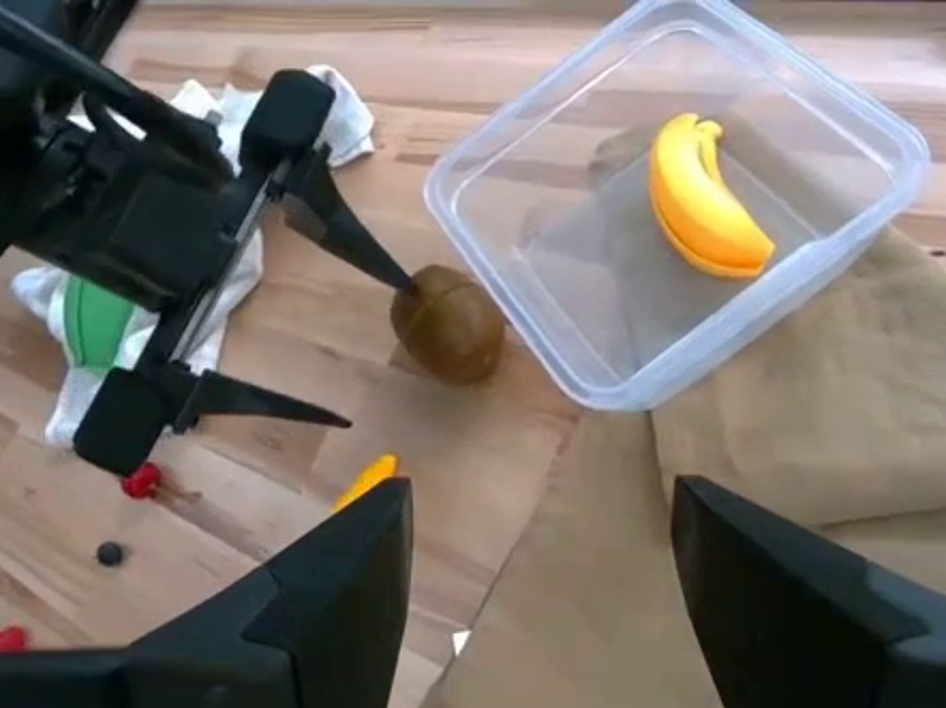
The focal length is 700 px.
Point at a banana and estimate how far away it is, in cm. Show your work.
Location: (713, 232)
Opposite edges: (660, 221), (728, 190)
Size in the image = sqrt((728 - 660)^2 + (221 - 190)^2) = 75 px
Actual size ≈ 3.4 cm
Distance from the camera = focal length * actual size / size in the image = 700 * 3.4 / 75 = 31.7 cm
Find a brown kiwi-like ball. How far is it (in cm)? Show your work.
Location: (446, 317)
Opposite edges: (412, 287), (494, 369)
Size in the image = sqrt((494 - 412)^2 + (369 - 287)^2) = 116 px
Actual size ≈ 6.1 cm
Distance from the camera = focal length * actual size / size in the image = 700 * 6.1 / 116 = 36.8 cm
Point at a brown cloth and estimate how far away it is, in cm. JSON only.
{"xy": [893, 420], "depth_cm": 30.1}
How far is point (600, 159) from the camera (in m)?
0.403
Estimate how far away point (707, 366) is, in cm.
31.2
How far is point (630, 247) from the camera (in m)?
0.375
